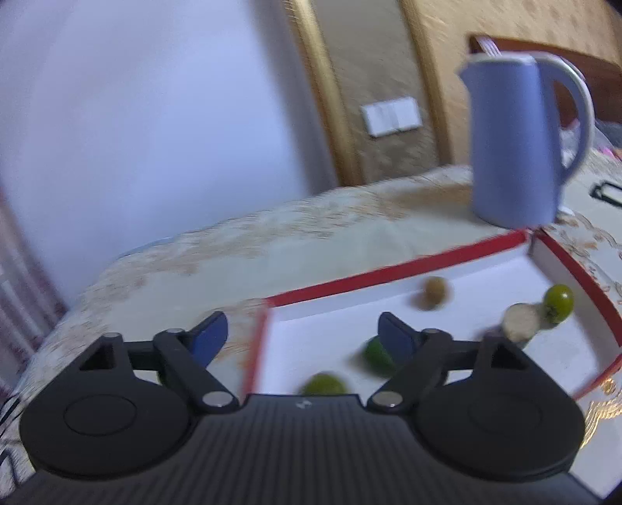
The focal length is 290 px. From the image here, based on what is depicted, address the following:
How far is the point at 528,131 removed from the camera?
0.253 m

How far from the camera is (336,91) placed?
0.712 meters

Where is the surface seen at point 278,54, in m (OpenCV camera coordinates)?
(-0.077, -0.569, 0.729)

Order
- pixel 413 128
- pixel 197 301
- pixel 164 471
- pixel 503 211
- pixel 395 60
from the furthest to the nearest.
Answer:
pixel 413 128, pixel 395 60, pixel 197 301, pixel 503 211, pixel 164 471

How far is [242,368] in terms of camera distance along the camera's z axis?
0.872ft

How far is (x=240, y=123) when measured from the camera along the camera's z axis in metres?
0.803

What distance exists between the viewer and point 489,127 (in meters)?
0.292

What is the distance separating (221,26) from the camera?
65.9cm

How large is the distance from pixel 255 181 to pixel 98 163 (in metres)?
0.549

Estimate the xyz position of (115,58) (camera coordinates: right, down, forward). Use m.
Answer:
(-0.595, -0.592, 0.622)

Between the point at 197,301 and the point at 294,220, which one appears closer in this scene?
the point at 197,301

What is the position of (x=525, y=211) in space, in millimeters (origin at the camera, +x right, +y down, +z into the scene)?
(295, -45, 300)

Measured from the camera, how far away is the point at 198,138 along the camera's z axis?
797 millimetres

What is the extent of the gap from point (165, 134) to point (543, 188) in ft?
3.041

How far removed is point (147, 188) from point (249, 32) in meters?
0.584

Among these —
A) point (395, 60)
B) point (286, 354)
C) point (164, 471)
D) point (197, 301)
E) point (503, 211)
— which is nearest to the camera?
point (164, 471)

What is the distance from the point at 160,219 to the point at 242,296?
652mm

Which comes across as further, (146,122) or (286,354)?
(146,122)

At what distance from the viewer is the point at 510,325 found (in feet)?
0.578

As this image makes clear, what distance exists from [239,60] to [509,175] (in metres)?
0.773

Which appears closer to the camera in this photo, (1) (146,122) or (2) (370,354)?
(2) (370,354)

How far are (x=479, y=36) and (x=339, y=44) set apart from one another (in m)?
0.561

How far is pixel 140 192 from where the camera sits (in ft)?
2.704
